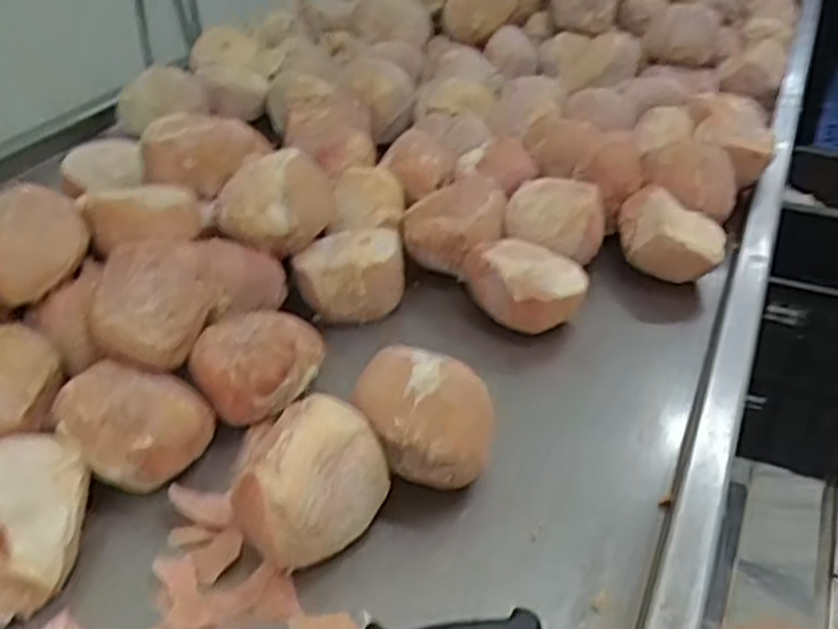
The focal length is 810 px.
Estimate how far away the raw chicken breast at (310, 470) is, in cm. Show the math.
Opposite edges: (365, 418), (259, 554)
True size ≈ 14.3 cm
Size in the image = √((365 − 259)² + (554 − 418)²) = 172 px
Distance = focal length × true size ÷ size in the image = 810 × 14.3 ÷ 172 = 67.3 cm
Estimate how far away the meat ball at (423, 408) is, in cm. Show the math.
Opposite edges: (423, 348), (423, 484)
True size ≈ 12.2 cm
Size in the image = 484 − 348 = 136 px
Distance = focal length × true size ÷ size in the image = 810 × 12.2 ÷ 136 = 72.7 cm
